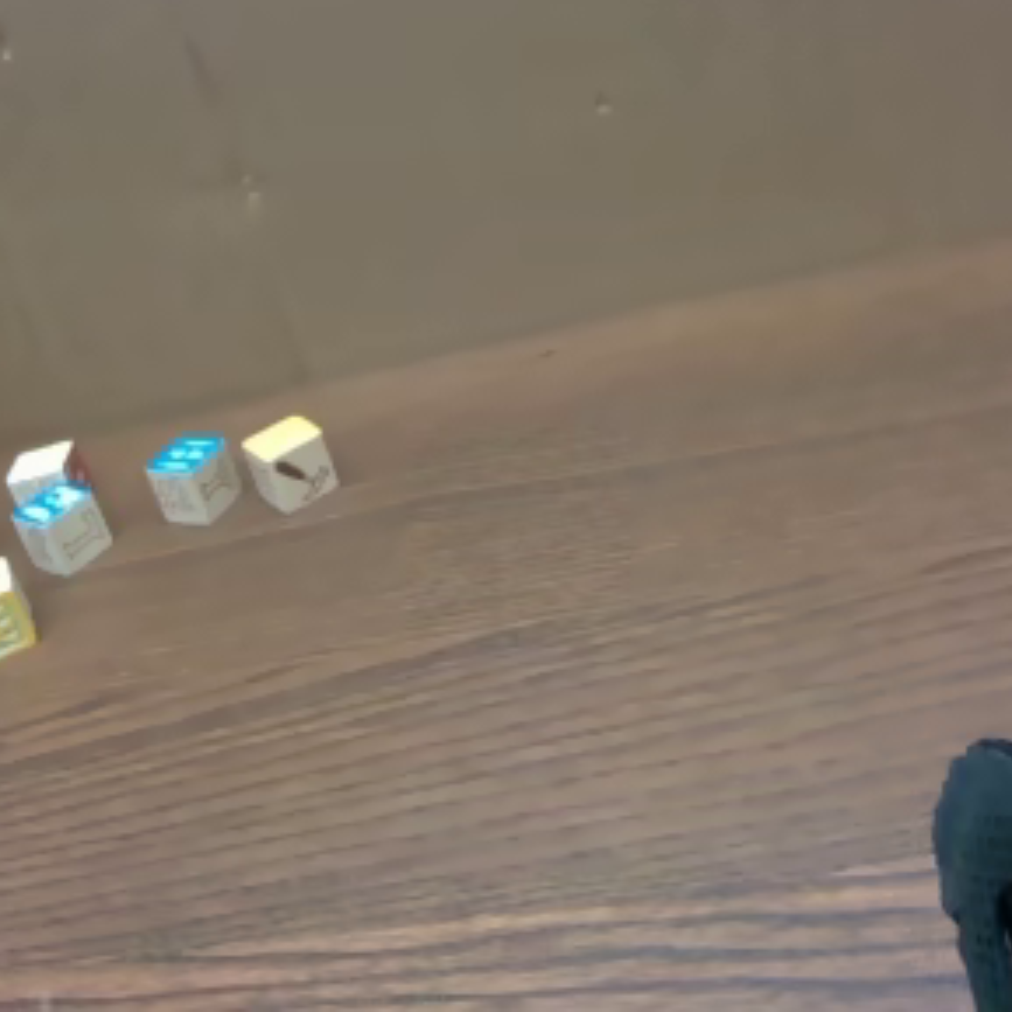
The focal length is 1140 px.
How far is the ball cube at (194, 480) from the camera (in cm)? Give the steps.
Physical size ≈ 4.2 cm
Opposite edges: (177, 438), (210, 519)
Apparent size = √((210 − 177)² + (519 − 438)²) = 87 px
Depth = focal length × physical size / apparent size = 1140 × 4.2 / 87 = 55.0 cm
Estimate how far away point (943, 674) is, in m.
0.331
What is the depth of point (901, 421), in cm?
45.3
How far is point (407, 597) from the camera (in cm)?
44.3
